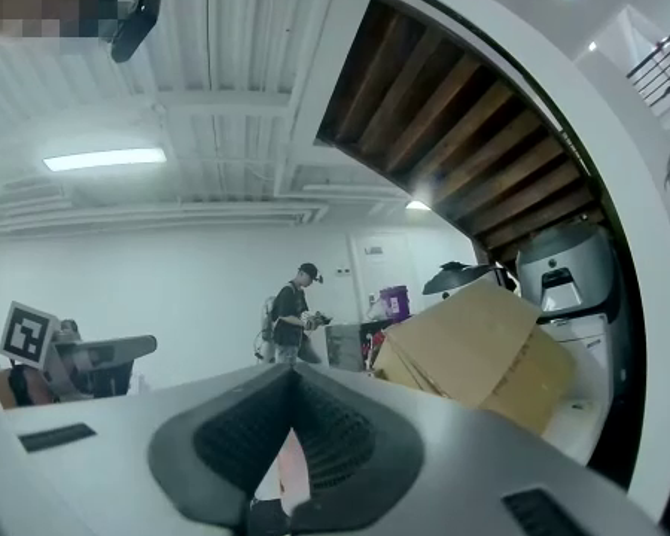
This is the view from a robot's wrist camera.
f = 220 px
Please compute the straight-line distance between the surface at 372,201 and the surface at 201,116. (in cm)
263.8 cm
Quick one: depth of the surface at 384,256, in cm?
350.9 cm
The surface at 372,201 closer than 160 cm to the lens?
no
